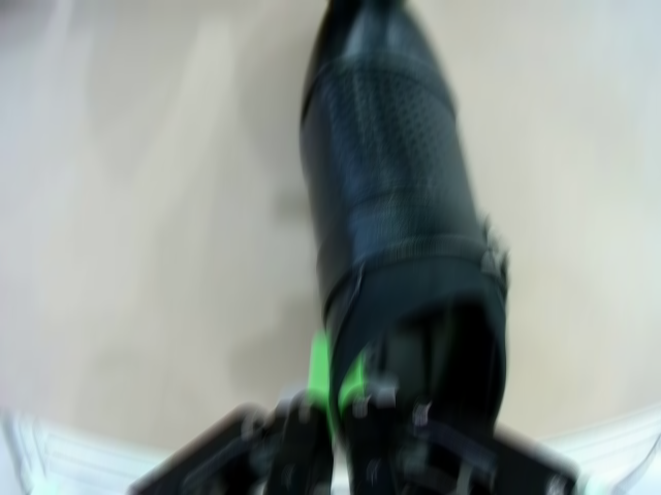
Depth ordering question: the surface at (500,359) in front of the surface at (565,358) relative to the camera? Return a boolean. True
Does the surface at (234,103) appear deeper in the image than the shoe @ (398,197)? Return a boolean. True
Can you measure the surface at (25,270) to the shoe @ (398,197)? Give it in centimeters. 25.7
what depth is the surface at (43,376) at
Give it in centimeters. 21.0
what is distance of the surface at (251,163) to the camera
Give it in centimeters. 21.0
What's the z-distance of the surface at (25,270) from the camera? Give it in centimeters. 20.4
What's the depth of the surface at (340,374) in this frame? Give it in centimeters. 11.2
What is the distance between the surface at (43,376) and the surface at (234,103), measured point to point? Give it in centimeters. 24.1
